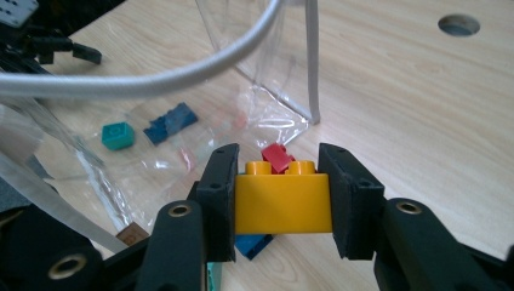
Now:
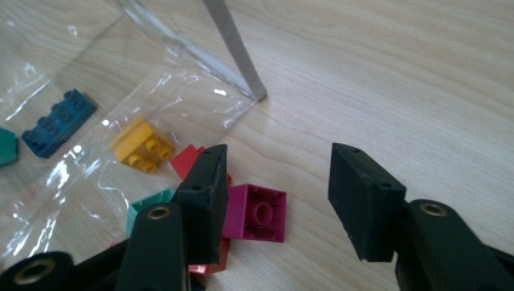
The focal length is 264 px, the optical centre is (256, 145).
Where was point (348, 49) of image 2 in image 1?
[375, 98]
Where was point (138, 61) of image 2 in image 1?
[226, 88]
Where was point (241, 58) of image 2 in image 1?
[312, 94]
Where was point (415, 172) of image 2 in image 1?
[417, 177]
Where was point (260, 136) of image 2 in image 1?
[314, 146]
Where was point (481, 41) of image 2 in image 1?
[461, 104]
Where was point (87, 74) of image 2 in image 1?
[187, 92]
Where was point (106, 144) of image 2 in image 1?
[201, 140]
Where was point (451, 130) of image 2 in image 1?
[441, 154]
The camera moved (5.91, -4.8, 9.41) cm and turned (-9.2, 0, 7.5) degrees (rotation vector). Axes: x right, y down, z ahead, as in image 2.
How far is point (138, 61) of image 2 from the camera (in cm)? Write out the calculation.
Match in image 1: (226, 88)
Lens distortion: small
Corrected for the turn = (226, 88) rotated by (9.2, 0, -7.5) degrees = (214, 46)
Parallax in x = 214 - 138 = 76 px
Pixels from centre = 214 - 256 = -42 px
Depth = (focal length * move right - pixels from centre * move ahead) / parallax = (264 * 5.91 - (-42) * 9.41) / 76 = (1560.24 - (-395.22)) / 76 = 1955.46 / 76 = 25.7 cm
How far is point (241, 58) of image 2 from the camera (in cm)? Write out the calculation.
Match in image 1: (312, 94)
Lens distortion: small
Corrected for the turn = (312, 94) rotated by (9.2, 0, -7.5) degrees = (304, 41)
Parallax in x = 304 - 241 = 63 px
Pixels from centre = 304 - 256 = 48 px
Depth = (focal length * move right - pixels from centre * move ahead) / parallax = (264 * 5.91 - 48 * 9.41) / 63 = (1560.24 - 451.68) / 63 = 1108.56 / 63 = 17.6 cm
